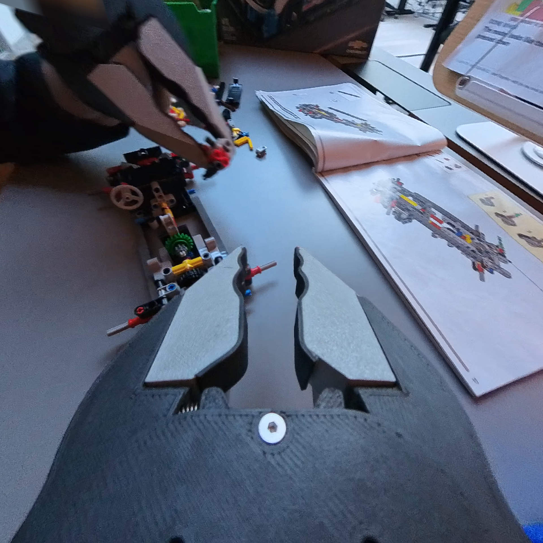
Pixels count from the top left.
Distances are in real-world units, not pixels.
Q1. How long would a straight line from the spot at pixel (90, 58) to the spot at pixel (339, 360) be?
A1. ~253 millimetres

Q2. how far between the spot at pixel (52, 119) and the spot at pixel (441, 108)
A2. ~579 millimetres

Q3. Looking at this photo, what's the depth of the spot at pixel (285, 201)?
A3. ~264 millimetres

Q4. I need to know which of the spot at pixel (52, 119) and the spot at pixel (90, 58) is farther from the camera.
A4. the spot at pixel (52, 119)

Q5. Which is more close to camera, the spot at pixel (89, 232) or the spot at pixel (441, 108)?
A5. the spot at pixel (89, 232)

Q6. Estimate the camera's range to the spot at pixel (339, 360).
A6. ~69 millimetres

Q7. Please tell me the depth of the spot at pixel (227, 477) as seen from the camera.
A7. ~43 millimetres

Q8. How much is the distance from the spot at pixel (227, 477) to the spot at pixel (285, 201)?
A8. ~252 millimetres

